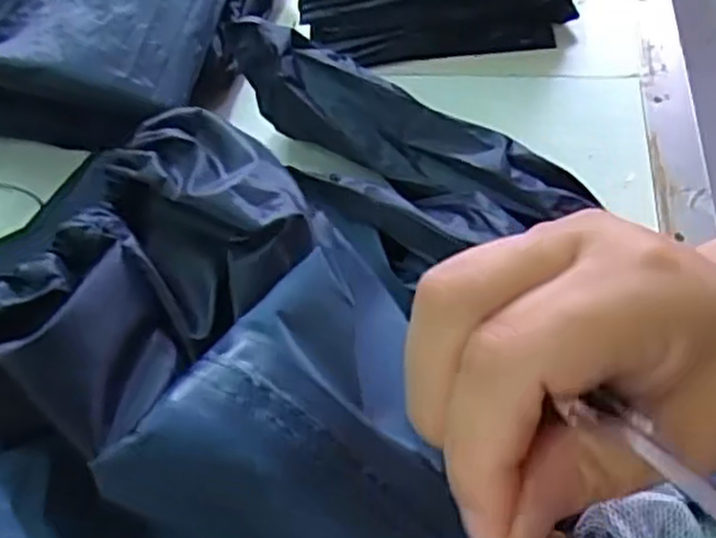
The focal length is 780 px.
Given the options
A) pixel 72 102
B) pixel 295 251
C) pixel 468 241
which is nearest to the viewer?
pixel 295 251

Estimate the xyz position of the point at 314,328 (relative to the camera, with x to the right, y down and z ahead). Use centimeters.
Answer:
(-0.9, 1.3, 18.6)

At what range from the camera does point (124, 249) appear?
0.615 ft

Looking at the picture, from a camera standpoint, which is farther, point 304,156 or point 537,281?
point 304,156

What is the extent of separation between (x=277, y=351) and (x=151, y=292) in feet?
0.111

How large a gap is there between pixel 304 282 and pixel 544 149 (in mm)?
562

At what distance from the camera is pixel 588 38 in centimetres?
83.2

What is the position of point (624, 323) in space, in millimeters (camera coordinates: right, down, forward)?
(56, 11, 159)

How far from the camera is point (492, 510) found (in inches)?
6.28

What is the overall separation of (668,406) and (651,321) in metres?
0.024

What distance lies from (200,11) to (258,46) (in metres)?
0.171

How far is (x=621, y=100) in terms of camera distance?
0.745 meters

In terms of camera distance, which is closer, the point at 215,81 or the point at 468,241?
the point at 468,241

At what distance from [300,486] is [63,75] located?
24.09 inches

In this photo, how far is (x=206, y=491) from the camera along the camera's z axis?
164mm

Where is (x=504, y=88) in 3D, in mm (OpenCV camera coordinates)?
(151, -185, 774)

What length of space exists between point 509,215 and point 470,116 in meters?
0.234

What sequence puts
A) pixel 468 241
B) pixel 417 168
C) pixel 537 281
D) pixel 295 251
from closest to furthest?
pixel 537 281
pixel 295 251
pixel 468 241
pixel 417 168

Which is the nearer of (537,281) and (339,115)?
(537,281)

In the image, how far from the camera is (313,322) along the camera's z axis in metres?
0.187

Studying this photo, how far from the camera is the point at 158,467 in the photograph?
6.41 inches

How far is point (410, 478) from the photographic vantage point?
172 mm

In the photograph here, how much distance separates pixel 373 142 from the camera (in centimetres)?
61.8
